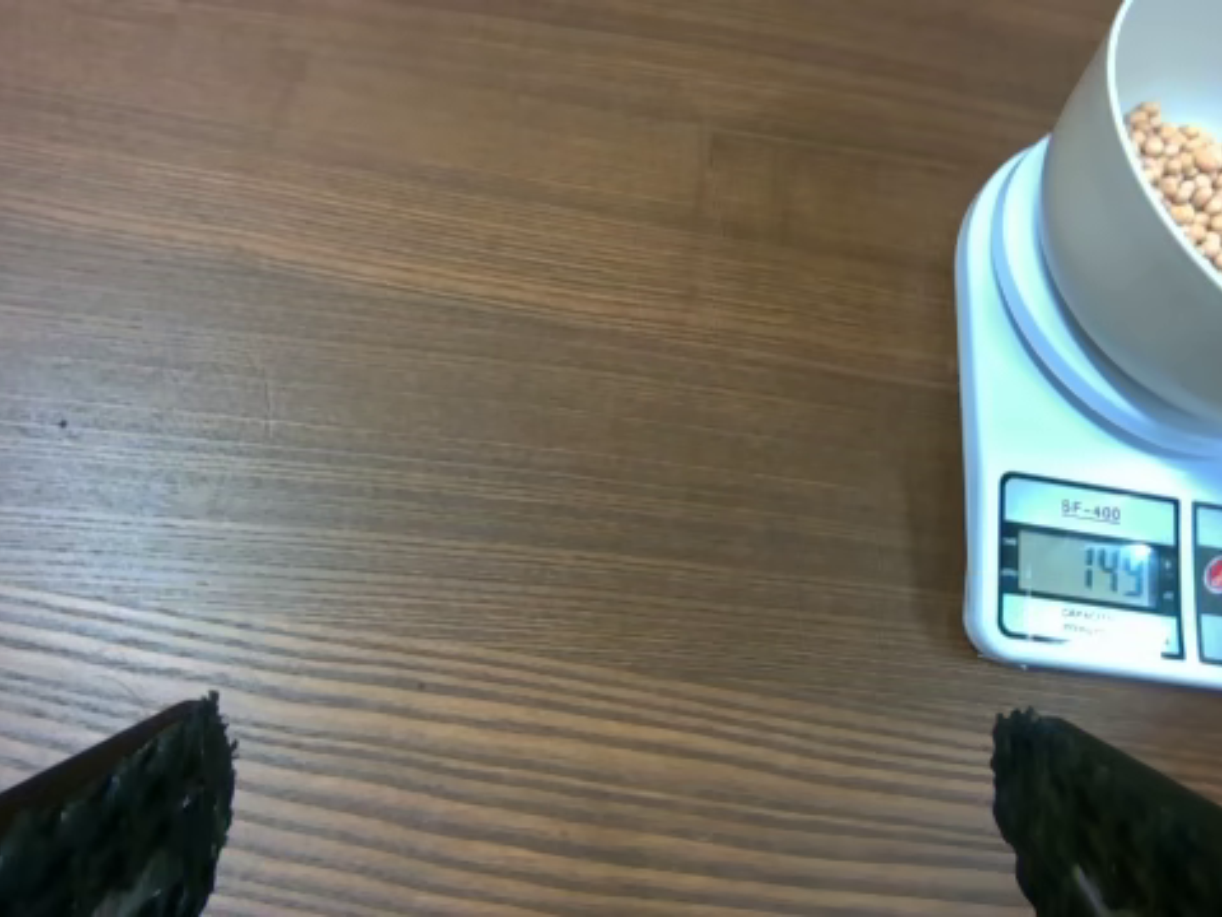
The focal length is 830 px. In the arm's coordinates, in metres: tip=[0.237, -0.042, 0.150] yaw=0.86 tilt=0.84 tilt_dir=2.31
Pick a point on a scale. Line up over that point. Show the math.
Scale: pixel (1172, 559)
Where the gripper would land: (554, 773)
Gap right in the image ≈ 0.207 m
Gap up in the image ≈ 0.070 m
Image right, in the arm's axes = (cos(yaw), sin(yaw)) = (cos(0.86), sin(0.86)) = (0.652, 0.758)
Image up, in the arm's axes = (-sin(yaw), cos(yaw)) = (-0.758, 0.652)
Move = gap right × image right + gap up × image up = 0.207 × (0.652, 0.758) + 0.070 × (-0.758, 0.652) = (0.082, 0.203) m
New position = tip + move = (0.237, -0.042) + (0.082, 0.203) = (0.319, 0.161) m
Length of the move = √(0.082² + 0.203²) = 0.219 m
Already lined up (within 0.02 m)? 0.219 ≥ 0.02, so no
